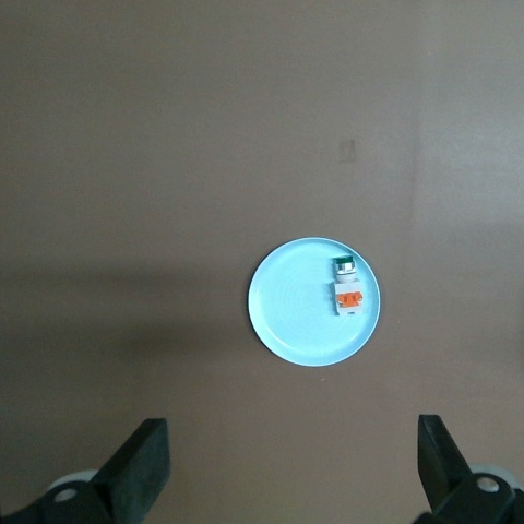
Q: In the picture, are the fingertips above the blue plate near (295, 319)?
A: no
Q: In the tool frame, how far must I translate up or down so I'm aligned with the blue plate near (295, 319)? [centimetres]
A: down: 5.3
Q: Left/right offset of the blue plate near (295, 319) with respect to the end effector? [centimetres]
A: left: 2.9
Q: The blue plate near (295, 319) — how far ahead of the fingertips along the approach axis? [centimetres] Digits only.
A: 44.5
